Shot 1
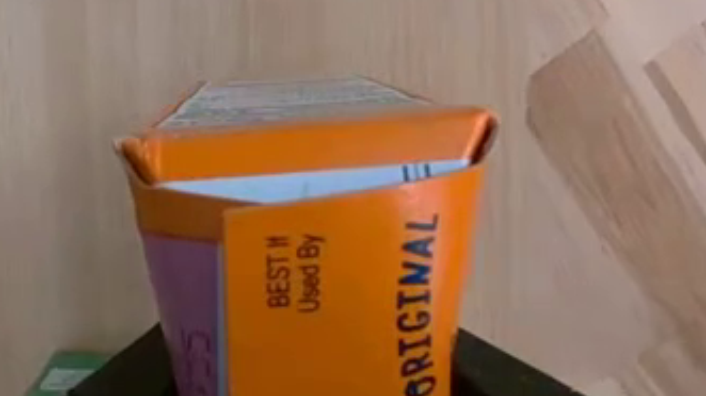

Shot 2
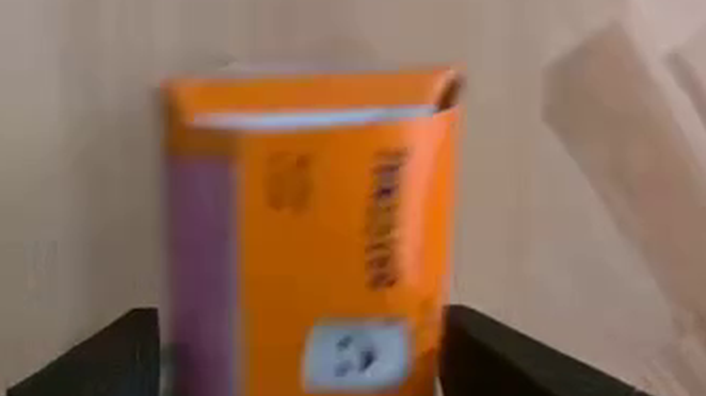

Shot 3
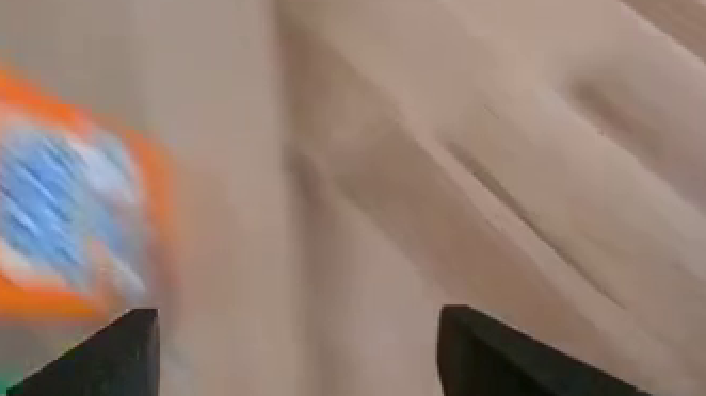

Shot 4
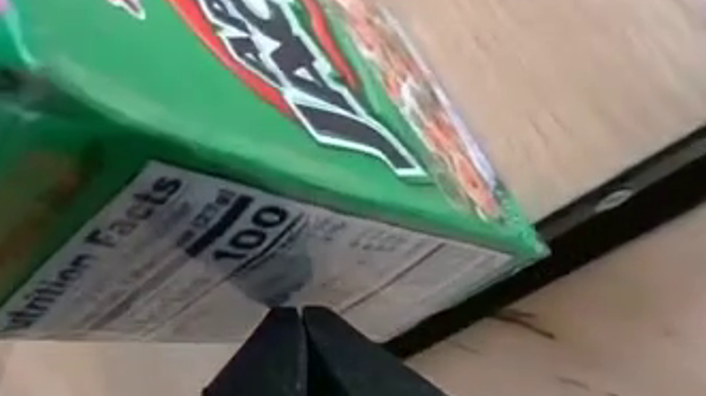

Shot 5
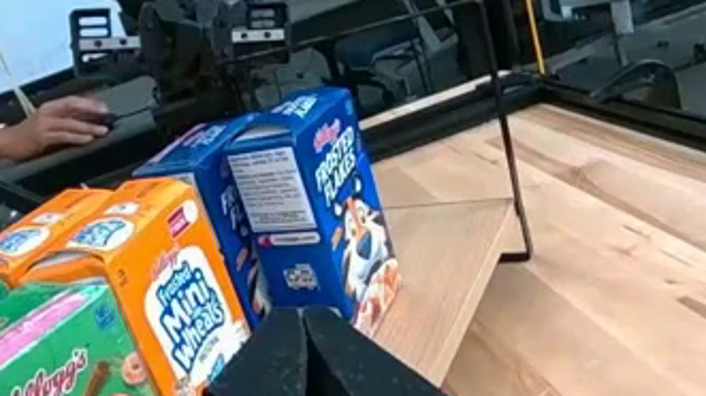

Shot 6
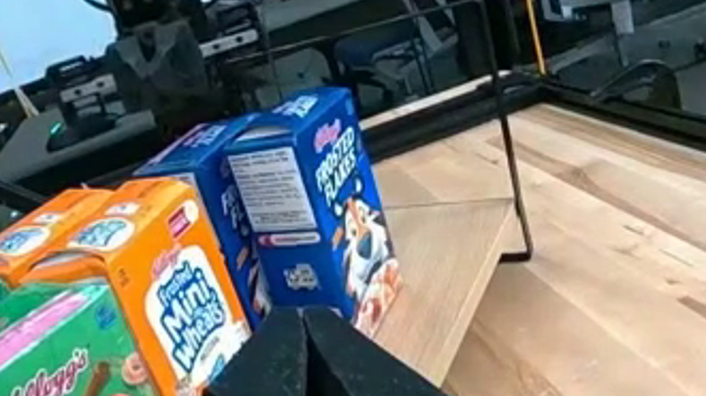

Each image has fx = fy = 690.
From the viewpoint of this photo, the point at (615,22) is 3.702 metres away.
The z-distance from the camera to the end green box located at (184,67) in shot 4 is 0.081 metres.
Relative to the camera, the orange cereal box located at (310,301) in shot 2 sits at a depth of 0.092 metres.
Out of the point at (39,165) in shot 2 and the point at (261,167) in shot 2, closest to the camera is the point at (261,167) in shot 2.
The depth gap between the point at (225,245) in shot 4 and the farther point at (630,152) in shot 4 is 0.055 metres.
